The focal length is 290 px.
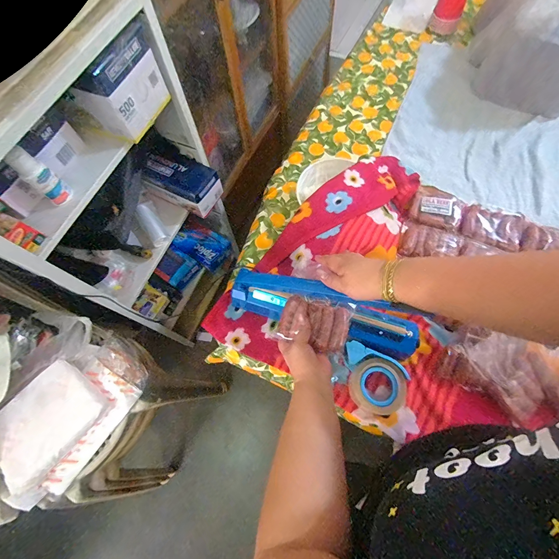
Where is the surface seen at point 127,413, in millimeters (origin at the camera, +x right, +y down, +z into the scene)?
(-377, 331, 714)

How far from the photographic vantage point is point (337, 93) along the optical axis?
92.8 cm

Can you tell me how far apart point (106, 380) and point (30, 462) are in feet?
0.64

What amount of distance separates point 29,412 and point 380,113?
119.3 cm

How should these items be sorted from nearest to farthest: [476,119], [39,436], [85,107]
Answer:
1. [85,107]
2. [39,436]
3. [476,119]

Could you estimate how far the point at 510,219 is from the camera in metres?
0.70

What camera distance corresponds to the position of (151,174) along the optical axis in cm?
80.7

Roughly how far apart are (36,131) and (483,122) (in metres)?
1.18

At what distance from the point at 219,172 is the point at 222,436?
1081 mm

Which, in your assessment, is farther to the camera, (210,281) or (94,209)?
(210,281)

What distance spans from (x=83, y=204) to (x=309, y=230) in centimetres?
47.7

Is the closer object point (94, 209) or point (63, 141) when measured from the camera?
point (63, 141)

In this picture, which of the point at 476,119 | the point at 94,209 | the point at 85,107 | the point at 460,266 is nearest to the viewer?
the point at 460,266

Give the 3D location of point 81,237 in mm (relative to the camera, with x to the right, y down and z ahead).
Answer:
(-504, -108, 729)

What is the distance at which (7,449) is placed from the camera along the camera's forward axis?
0.60 meters

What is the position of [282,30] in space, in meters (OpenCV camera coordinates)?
(0.009, -0.908, 1.040)

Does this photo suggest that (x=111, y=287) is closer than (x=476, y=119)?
Yes

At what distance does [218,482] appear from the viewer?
114.7 centimetres

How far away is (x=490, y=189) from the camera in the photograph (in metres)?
0.77

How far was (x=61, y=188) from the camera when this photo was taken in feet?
1.72

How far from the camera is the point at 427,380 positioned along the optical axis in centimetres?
60.0

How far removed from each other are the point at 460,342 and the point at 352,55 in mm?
1010

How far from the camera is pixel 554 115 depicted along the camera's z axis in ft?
2.77
